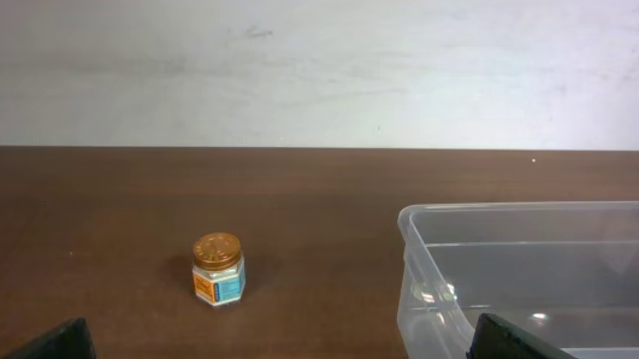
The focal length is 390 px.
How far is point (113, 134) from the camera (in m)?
0.63
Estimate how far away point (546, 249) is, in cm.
30.8
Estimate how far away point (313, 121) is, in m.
0.62
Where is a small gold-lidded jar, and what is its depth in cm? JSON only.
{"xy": [219, 262], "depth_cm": 31.8}
